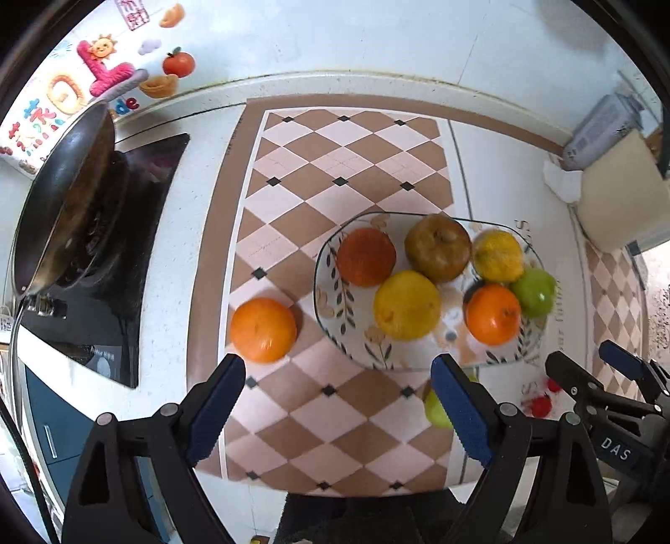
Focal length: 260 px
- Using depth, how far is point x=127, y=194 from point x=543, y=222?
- Around 66.7 cm.
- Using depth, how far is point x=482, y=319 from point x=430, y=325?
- Around 6.1 cm.
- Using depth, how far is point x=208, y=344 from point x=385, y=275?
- Around 20.8 cm.
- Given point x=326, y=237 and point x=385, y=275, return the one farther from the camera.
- Point x=326, y=237.
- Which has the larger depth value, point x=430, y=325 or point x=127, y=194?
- It's point x=127, y=194.
